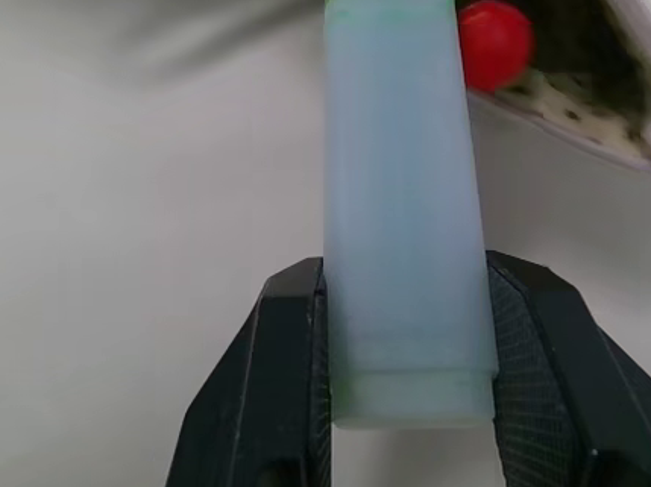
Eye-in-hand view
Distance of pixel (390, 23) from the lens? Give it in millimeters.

99 mm.

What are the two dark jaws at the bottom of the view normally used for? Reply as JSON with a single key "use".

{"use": "gripping and holding objects"}

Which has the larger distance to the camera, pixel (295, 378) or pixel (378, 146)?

Pixel (378, 146).

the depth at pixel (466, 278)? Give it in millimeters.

84 mm.

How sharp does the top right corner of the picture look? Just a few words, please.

Blurry and out of focus

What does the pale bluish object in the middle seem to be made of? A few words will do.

Cloudy, translucent plastic

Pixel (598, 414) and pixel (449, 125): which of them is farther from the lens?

Pixel (449, 125).

